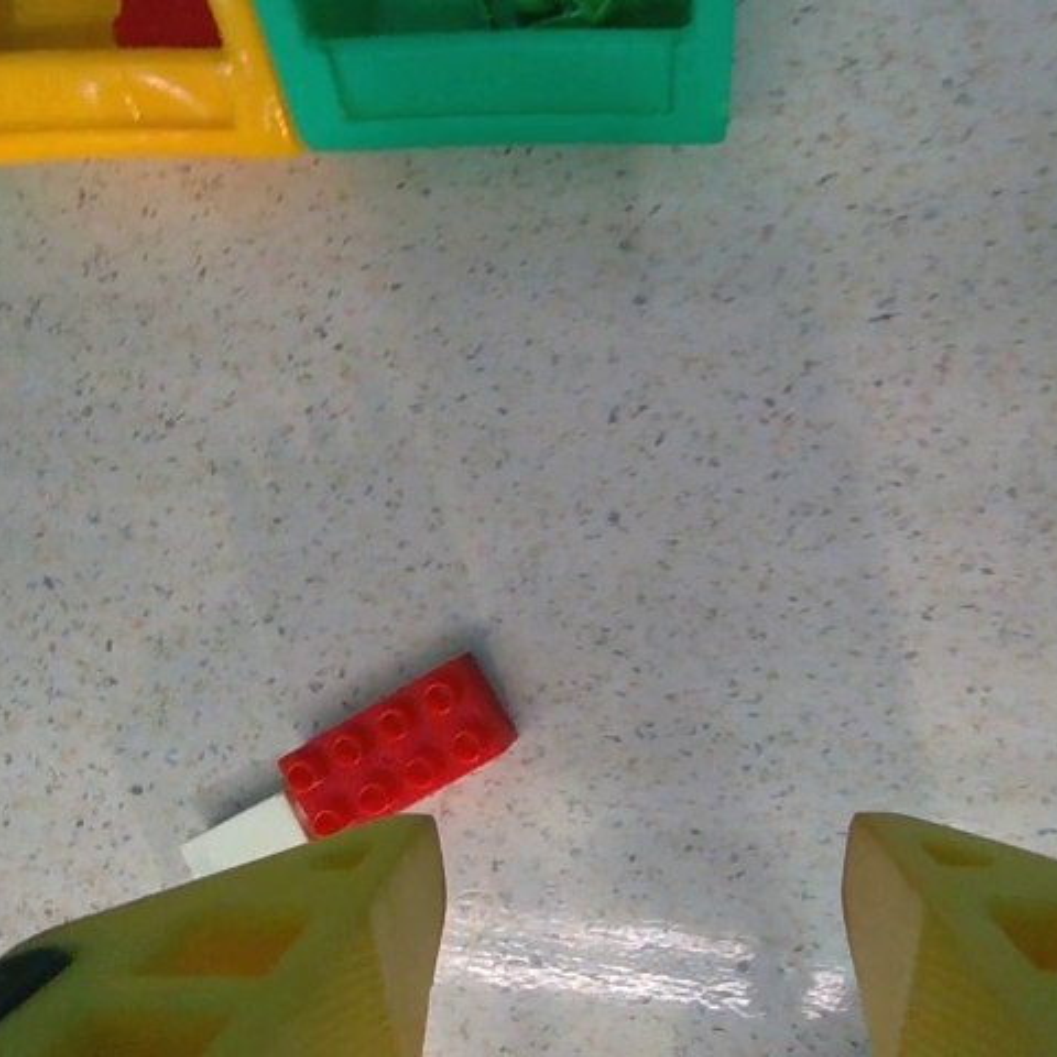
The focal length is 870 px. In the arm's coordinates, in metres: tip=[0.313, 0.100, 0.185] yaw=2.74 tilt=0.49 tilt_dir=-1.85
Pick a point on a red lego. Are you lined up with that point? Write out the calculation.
Red lego: pixel (441, 725)
Where the gripper would land: (677, 666)
Gap right in the image ~ -0.069 m
Gap up in the image ~ -0.014 m
Image right, in the arm's axes = (cos(yaw), sin(yaw)) = (cos(2.74), sin(2.74)) = (-0.920, 0.391)
Image up, in the arm's axes = (-sin(yaw), cos(yaw)) = (-0.391, -0.920)
Move = gap right * image right + gap up * image up = -0.069 * (-0.920, 0.391) + (-0.014) * (-0.391, -0.920) = (0.069, -0.014) m
New position = tip + move = (0.313, 0.100) + (0.069, -0.014) = (0.382, 0.086) m
Length of the move = sqrt(0.069**2 + (-0.014)**2) = 0.070 m
Lined up (within 0.02 m)? 0.070 >= 0.02, so no
